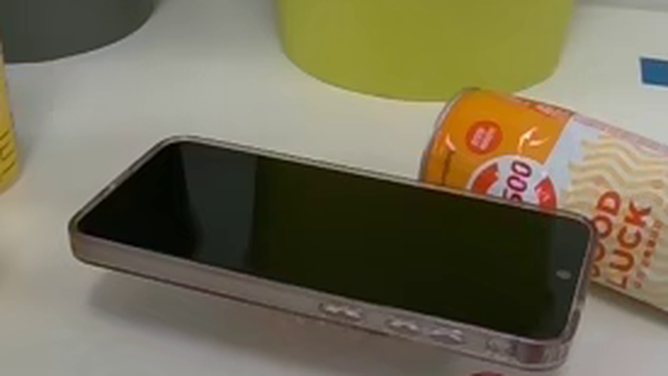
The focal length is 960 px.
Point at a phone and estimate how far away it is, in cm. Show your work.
Position in the image: (518, 287)
Endpoints: (99, 196), (581, 298)
Apparent span = sqrt((581 - 99)^2 + (298 - 196)^2) = 493 px
True span: about 16.0 cm
Depth = focal length * true span / apparent span = 960 * 16.0 / 493 = 31.2 cm
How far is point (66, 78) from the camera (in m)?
0.492
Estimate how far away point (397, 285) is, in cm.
28.6
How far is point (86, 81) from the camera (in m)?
0.490
